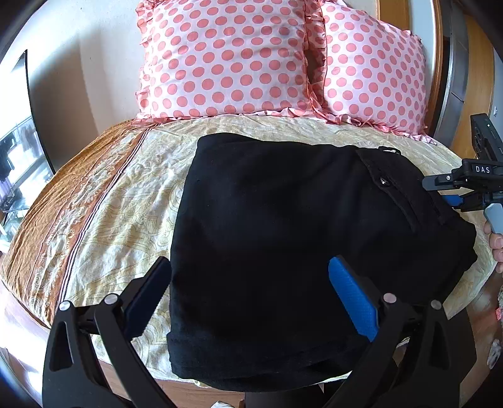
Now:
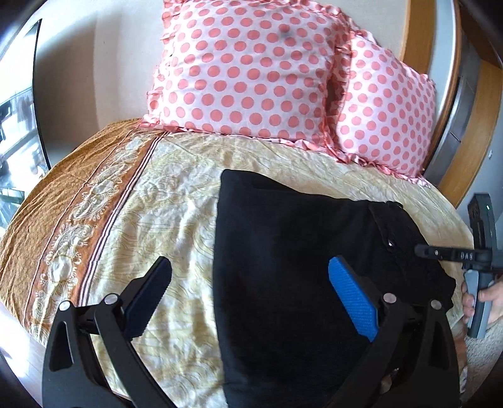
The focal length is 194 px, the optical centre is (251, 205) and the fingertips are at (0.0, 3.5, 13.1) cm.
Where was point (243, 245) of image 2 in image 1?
[207, 194]
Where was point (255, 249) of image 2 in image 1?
[218, 196]
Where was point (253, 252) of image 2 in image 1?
[216, 199]
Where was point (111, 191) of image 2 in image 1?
[105, 177]
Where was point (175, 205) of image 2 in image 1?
[157, 176]
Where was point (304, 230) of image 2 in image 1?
[272, 174]
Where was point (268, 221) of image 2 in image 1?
[233, 167]
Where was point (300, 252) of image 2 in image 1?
[266, 194]
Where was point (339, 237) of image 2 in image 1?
[317, 179]
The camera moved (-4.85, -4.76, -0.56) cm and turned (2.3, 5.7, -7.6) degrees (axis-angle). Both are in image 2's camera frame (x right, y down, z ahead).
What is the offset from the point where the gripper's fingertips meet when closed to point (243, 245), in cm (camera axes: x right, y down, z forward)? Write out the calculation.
In image 1: (207, 194)
Lens distortion: small
Corrected for the turn = (207, 194) rotated by (-2.3, -5.7, 7.6) degrees = (188, 194)
Shift in x = 188 - 243 = -55 px
Pixels from centre = 188 - 251 = -63 px
Depth = (focal length × move right - pixels from centre × move ahead) / shift = (194 × (-4.85) - (-63) × (-0.56)) / (-55) = (-940.9 - 35.28) / (-55) = -976.18 / (-55) = 17.7 cm
Right of the camera = (x - centre x) × depth / focal length = (243 - 251) × 17.7 / 194 = -0.7 cm
Down from the camera = (y - centre y) × depth / focal length = (245 - 205) × 17.7 / 194 = 3.6 cm
Offset = (right, down, depth) - fingertips = (-0.7, 3.6, 17.7) - (0.0, 3.5, 13.1) = (-0.7, 0.1, 4.6) cm
If I closed now, would that point be between the fingertips? no
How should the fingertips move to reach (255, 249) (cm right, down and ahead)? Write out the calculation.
In image 1: (218, 196)
Lens distortion: small
Corrected for the turn = (218, 196) rotated by (-2.3, -5.7, 7.6) degrees = (199, 198)
Shift in x = 199 - 255 = -56 px
Pixels from centre = 199 - 251 = -52 px
Depth = (focal length × move right - pixels from centre × move ahead) / shift = (194 × (-4.85) - (-52) × (-0.56)) / (-56) = (-940.9 - 29.12) / (-56) = -970.02 / (-56) = 17.3 cm
Right of the camera ≈ 0.4 cm
Down from the camera ≈ 4.1 cm
Offset = (right, down, depth) - fingertips = (0.4, 4.1, 17.3) - (0.0, 3.5, 13.1) = (0.4, 0.6, 4.2) cm
If I closed now, would that point be between the fingertips? no
